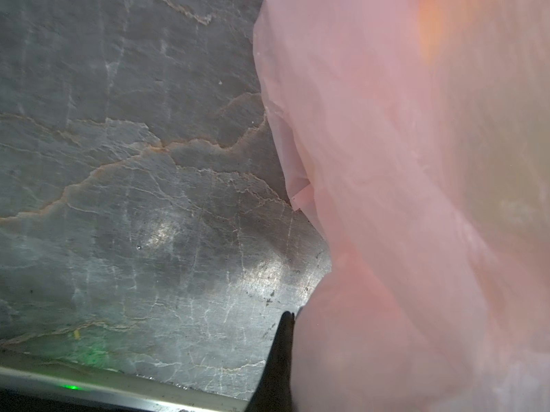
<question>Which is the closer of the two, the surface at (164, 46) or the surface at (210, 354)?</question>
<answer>the surface at (164, 46)</answer>
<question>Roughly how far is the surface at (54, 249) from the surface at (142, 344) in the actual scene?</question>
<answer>about 2.7 inches</answer>
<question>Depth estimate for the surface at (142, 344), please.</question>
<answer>about 5.8 inches</answer>
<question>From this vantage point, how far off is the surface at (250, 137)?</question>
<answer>about 5.3 inches</answer>
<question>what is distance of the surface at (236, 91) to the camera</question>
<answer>about 5.1 inches</answer>
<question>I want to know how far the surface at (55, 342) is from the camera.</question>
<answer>about 5.5 inches</answer>
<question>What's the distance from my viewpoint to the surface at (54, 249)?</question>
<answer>about 5.2 inches</answer>
